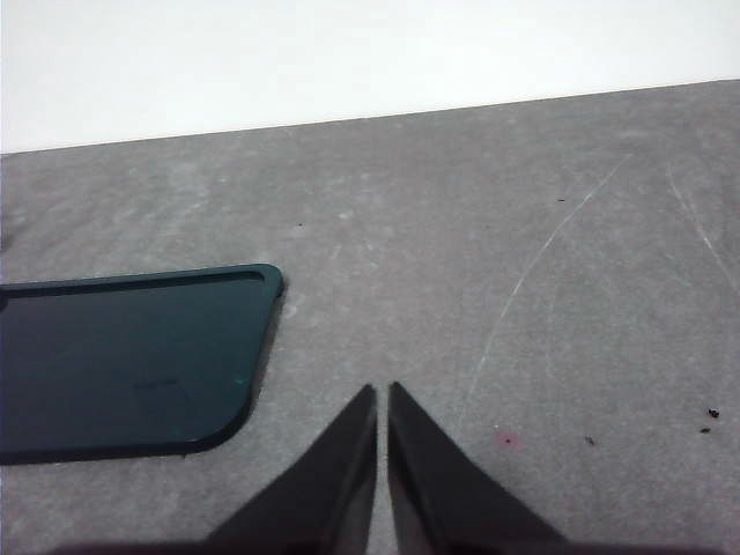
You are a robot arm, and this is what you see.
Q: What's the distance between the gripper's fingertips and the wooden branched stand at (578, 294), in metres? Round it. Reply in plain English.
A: I can't see the wooden branched stand here.
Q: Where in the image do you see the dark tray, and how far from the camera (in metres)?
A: (117, 360), 0.32 meters
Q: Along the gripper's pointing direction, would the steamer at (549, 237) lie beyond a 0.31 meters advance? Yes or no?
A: This photo doesn't show any steamer.
